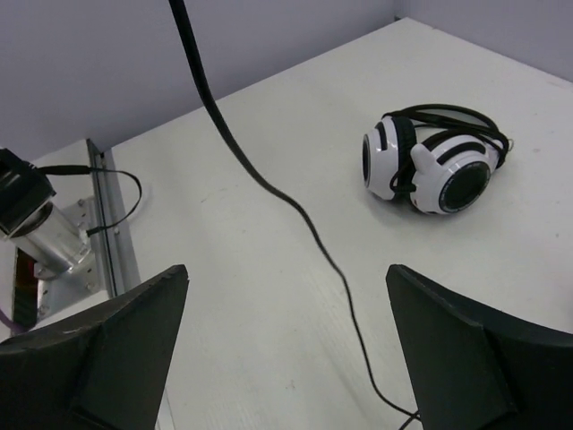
hey which is further back, the spot at (397,198) or the spot at (505,323)
Reply in plain English.
Seen from the camera, of the spot at (397,198) and the spot at (505,323) the further one is the spot at (397,198).
hey which is further back, the spot at (6,303) or the spot at (30,60)
Reply in plain English.
Seen from the camera, of the spot at (6,303) and the spot at (30,60) the further one is the spot at (30,60).
hey which is further back, the spot at (98,37) or the spot at (6,218)
Reply in plain English.
Seen from the camera, of the spot at (98,37) and the spot at (6,218) the further one is the spot at (98,37).
